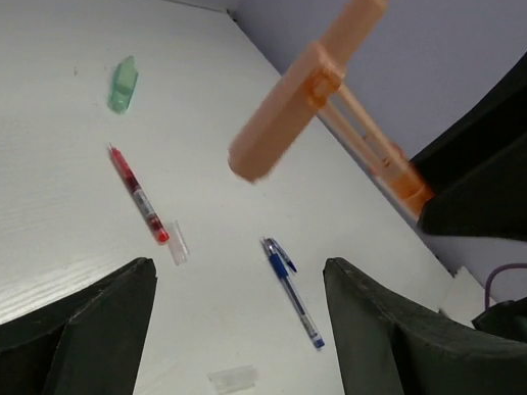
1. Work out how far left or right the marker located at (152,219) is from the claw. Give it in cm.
Left: 9.0 centimeters
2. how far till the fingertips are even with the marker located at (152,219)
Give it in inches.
Roughly 6.3 inches
